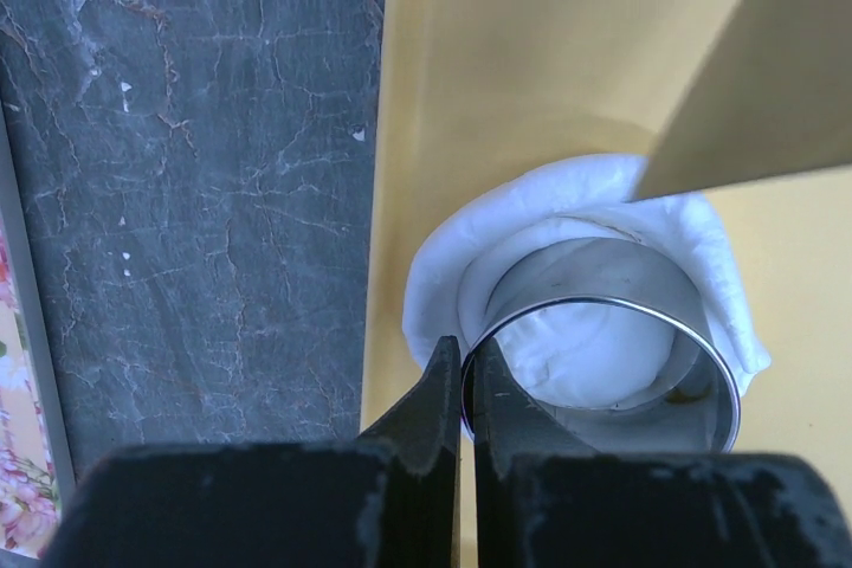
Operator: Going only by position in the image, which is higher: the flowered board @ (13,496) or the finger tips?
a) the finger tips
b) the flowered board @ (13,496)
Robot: a
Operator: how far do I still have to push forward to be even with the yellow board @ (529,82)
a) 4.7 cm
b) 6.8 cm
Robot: a
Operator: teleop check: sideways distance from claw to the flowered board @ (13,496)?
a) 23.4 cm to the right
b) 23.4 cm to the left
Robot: b
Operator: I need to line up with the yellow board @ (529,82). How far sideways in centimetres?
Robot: 1.6 cm to the right
